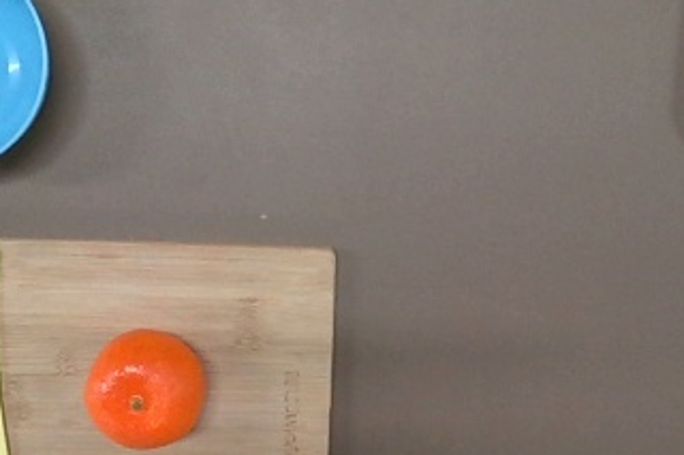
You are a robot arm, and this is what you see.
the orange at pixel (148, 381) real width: 7.4 cm
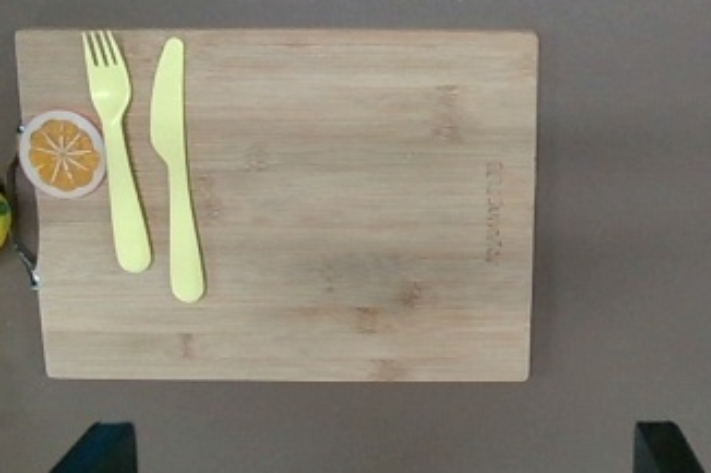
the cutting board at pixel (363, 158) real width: 32.3 cm
